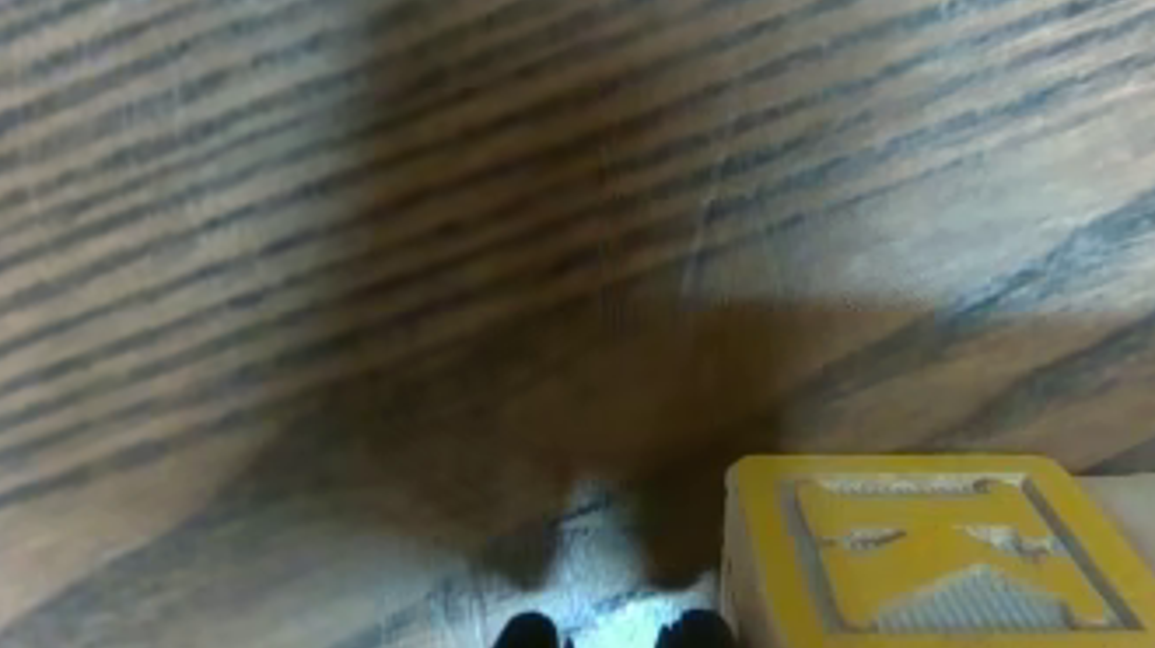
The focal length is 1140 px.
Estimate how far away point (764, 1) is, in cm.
9.0
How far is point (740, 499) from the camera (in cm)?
9.5
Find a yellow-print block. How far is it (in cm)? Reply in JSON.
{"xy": [936, 555], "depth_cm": 8.7}
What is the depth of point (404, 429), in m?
0.101
